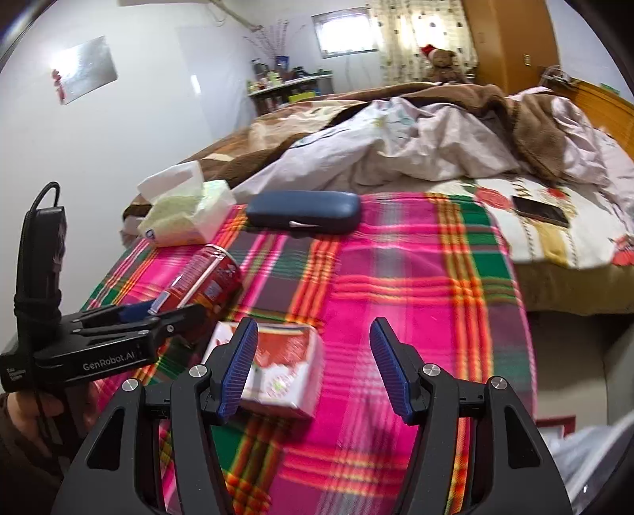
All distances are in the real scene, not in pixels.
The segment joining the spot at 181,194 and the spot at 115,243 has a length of 116.8 centimetres.
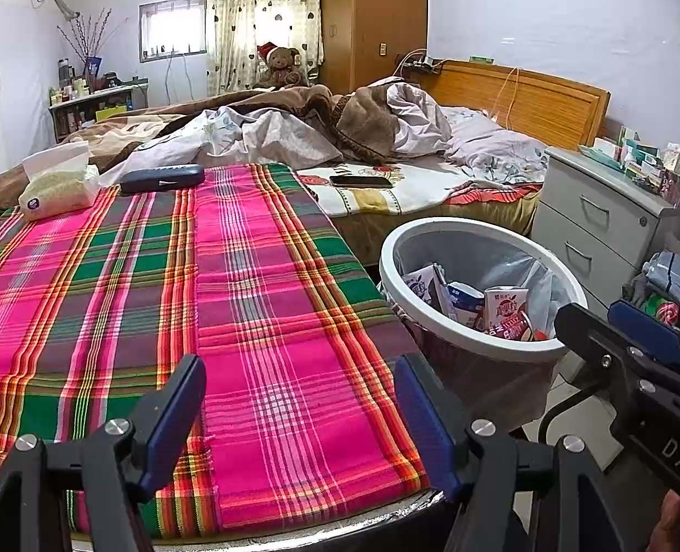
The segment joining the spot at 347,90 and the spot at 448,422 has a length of 230.5 centimetres.
